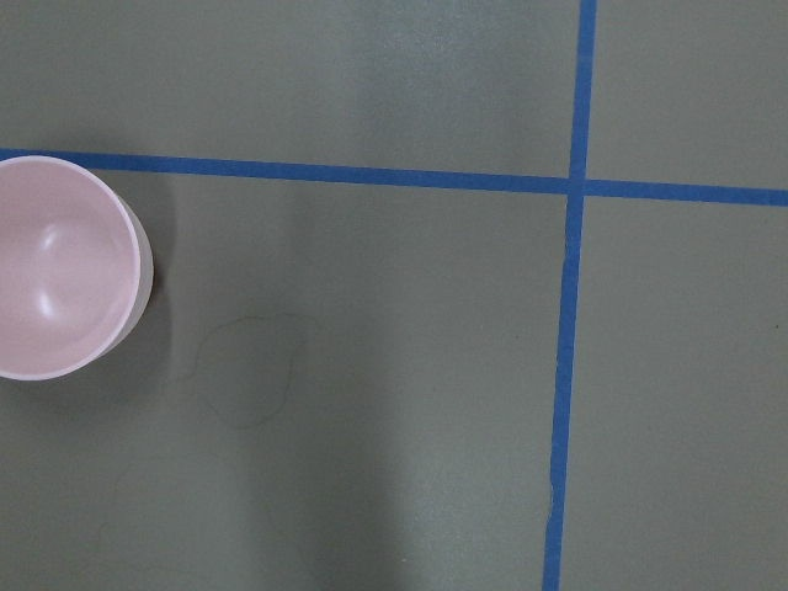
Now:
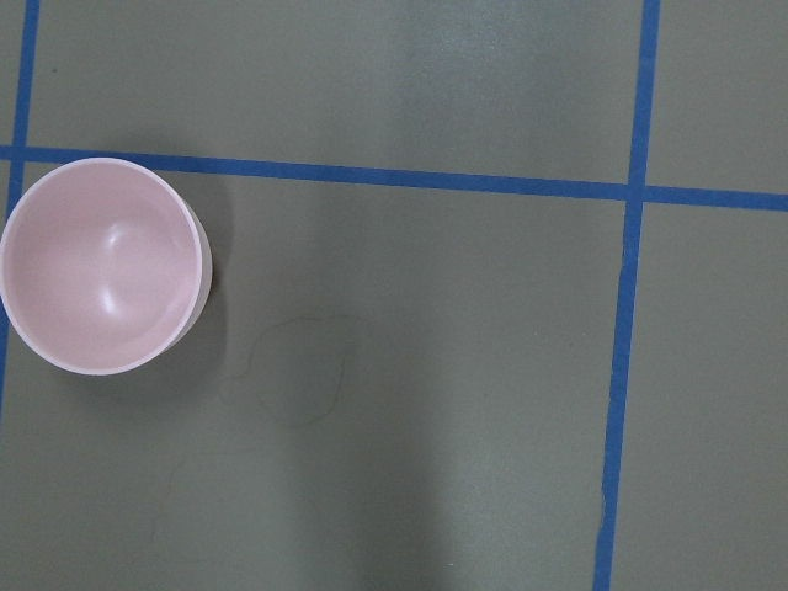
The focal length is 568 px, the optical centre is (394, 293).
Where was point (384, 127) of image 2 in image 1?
[328, 123]
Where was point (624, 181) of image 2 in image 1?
[565, 175]
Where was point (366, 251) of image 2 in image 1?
[312, 249]
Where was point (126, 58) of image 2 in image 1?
[61, 54]
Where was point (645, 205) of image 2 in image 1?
[586, 198]
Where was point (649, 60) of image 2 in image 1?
[587, 57]
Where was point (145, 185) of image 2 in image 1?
[81, 183]
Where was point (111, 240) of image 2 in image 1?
[48, 242]
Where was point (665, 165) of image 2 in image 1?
[604, 159]
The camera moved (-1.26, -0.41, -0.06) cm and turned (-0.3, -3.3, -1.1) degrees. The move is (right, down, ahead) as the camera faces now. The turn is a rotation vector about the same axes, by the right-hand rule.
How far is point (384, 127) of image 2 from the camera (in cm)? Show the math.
Match in image 1: (328, 123)
Lens distortion: small
With the camera's turn undone = (328, 123) rotated by (0.3, 3.3, 1.1) degrees = (364, 120)
Parallax in x = 364 - 384 = -20 px
Pixels from centre = 364 - 394 = -30 px
Depth = (focal length × move right - pixels from centre × move ahead) / parallax = (568 × (-1.26) - (-30) × (-0.06)) / (-20) = (-715.68 - 1.8) / (-20) = -717.48 / (-20) = 35.9 cm
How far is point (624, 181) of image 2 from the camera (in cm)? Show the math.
Match in image 1: (565, 175)
Lens distortion: small
With the camera's turn undone = (565, 175) rotated by (0.3, 3.3, 1.1) degrees = (604, 173)
Parallax in x = 604 - 624 = -20 px
Pixels from centre = 604 - 394 = 210 px
Depth = (focal length × move right - pixels from centre × move ahead) / parallax = (568 × (-1.26) - 210 × (-0.06)) / (-20) = (-715.68 - (-12.6)) / (-20) = -703.08 / (-20) = 35.2 cm
